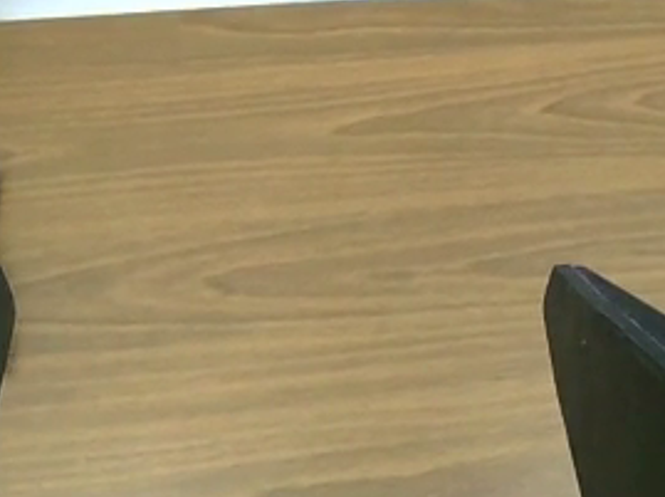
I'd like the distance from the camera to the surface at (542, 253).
around 0.431 metres
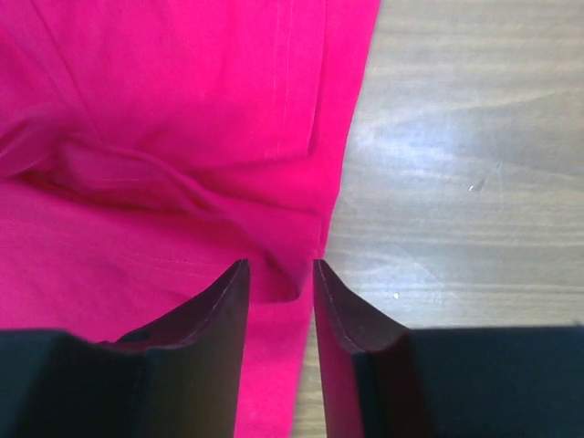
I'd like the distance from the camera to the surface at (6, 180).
around 0.185 metres
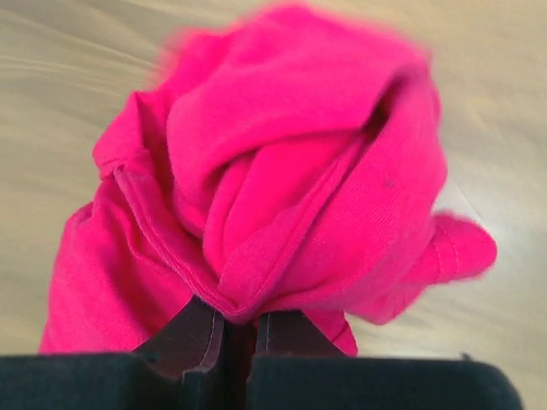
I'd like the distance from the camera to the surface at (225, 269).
around 0.105 metres
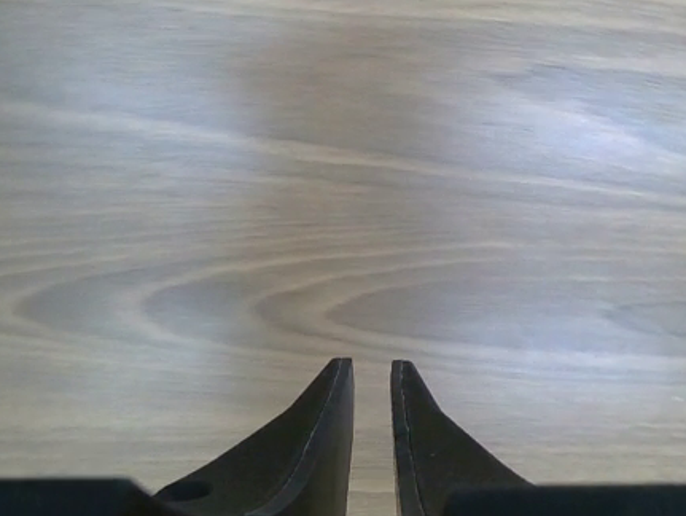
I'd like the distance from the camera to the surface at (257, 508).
around 0.061 metres
